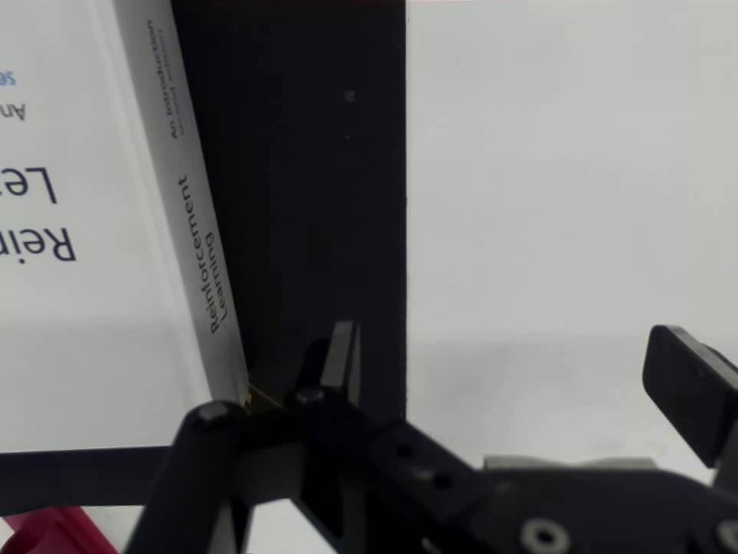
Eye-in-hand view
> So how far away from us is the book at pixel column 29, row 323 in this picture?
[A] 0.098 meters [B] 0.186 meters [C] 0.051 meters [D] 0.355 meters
B
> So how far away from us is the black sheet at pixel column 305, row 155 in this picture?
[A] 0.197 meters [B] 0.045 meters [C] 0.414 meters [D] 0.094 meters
A
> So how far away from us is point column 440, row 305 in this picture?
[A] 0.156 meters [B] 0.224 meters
B
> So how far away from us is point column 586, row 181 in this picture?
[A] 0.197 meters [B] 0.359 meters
A
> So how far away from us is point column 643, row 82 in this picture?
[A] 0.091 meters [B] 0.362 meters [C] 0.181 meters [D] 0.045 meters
C
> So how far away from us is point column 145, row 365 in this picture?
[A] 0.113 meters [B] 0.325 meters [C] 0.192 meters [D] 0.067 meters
C
